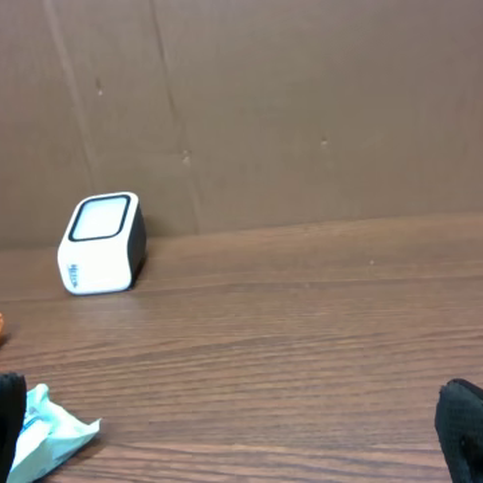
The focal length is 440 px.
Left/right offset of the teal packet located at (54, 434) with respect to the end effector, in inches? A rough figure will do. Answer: 5 in left, more or less.
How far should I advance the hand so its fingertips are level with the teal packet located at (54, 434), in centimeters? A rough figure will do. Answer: About 14 cm along the axis.
